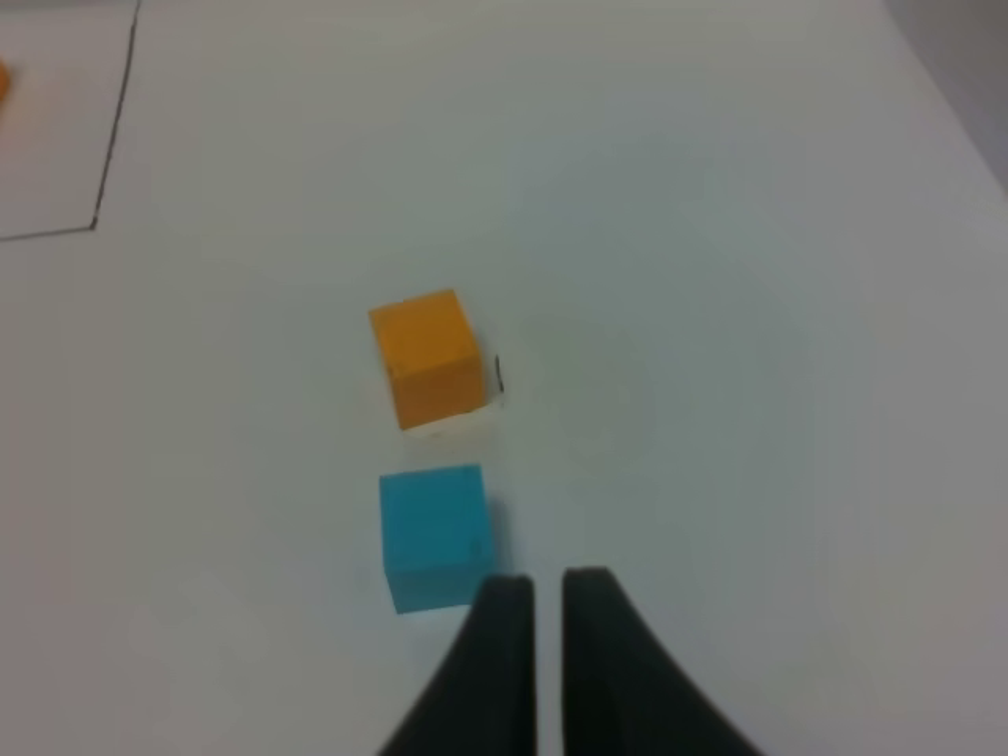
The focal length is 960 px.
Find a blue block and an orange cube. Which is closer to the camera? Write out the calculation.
Blue block: at (438, 558), depth ≈ 34.7 cm
Orange cube: at (426, 337), depth ≈ 40.5 cm
Depths: 34.7 < 40.5
Closer to the camera: blue block
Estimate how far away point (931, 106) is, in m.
0.558
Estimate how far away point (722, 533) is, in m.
0.390
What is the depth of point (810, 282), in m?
0.474
